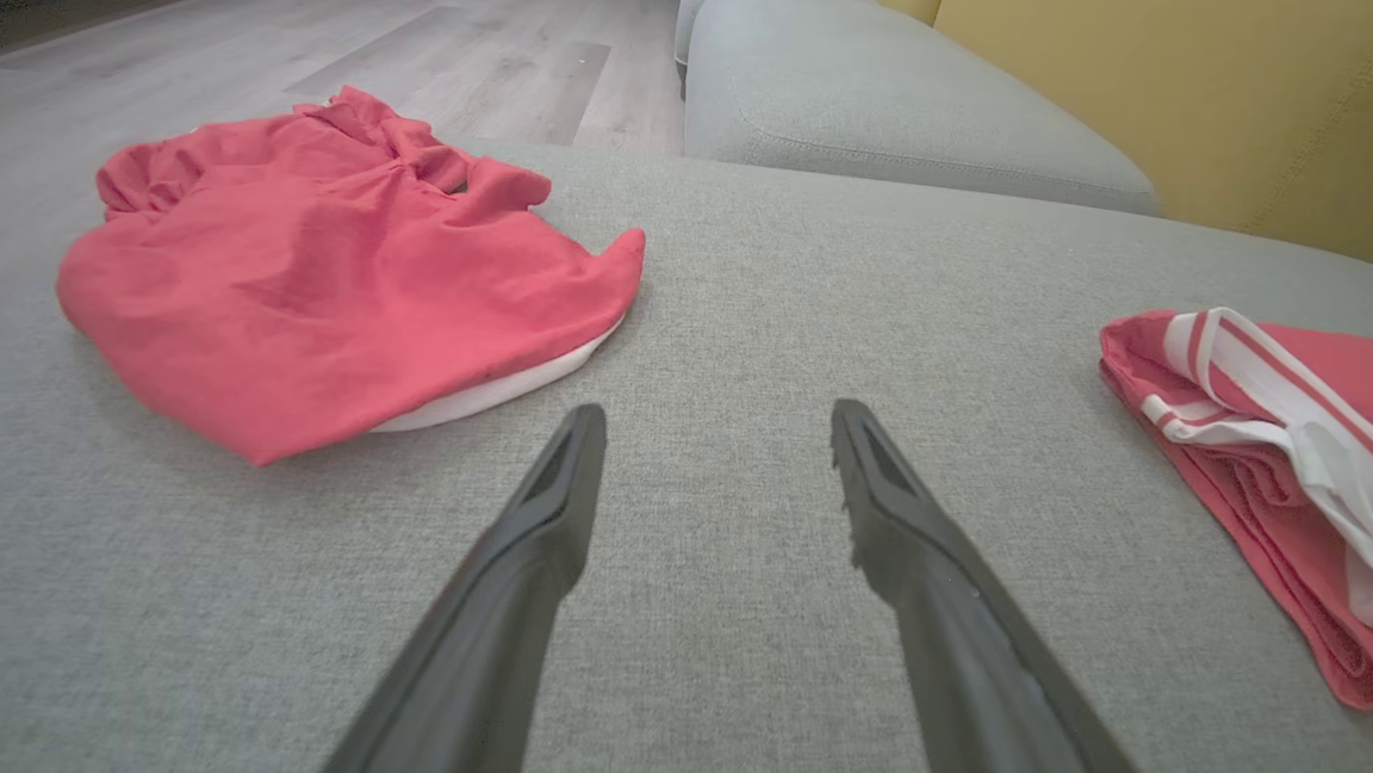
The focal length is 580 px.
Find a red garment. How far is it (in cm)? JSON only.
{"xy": [320, 276], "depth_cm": 22.2}
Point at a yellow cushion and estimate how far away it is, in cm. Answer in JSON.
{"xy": [1253, 41], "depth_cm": 65.0}
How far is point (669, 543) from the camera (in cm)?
18.4
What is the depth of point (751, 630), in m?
0.169
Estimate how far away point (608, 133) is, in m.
1.489
